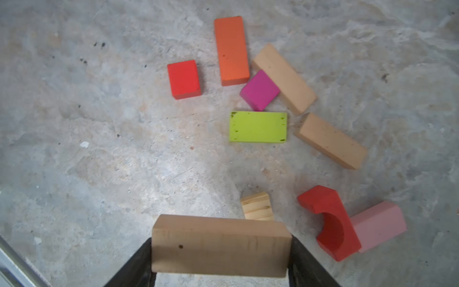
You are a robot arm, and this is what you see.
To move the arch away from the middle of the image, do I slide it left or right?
Right
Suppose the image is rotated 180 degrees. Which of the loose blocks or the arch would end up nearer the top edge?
The arch
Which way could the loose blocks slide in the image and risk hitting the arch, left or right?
Right
